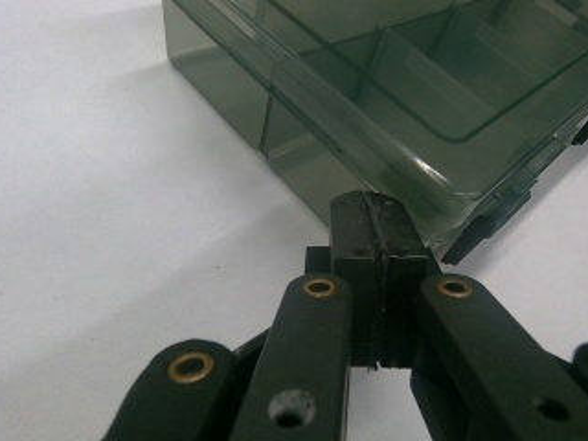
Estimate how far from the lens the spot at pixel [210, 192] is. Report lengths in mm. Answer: 133 mm
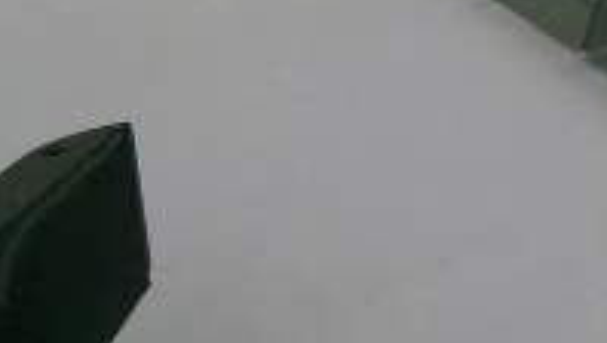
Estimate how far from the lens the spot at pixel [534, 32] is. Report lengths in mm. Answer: 285 mm
